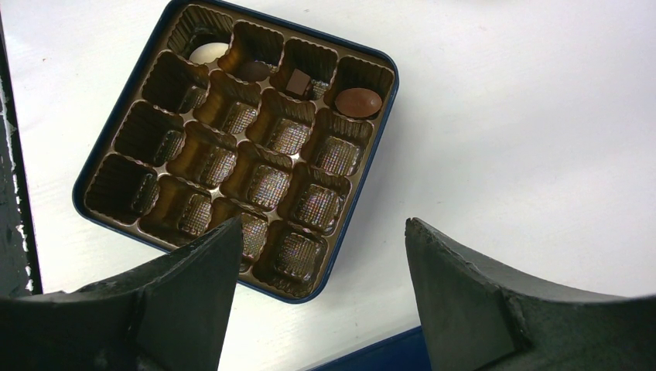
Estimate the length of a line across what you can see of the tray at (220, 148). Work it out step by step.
Physical span ≈ 18.4 cm
Edges: (124, 89), (361, 188)
Span in the image = √((361 - 124)² + (188 - 89)²) = 257 px
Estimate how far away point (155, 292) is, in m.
0.073
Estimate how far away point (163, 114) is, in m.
0.255
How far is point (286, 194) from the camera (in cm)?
23.6
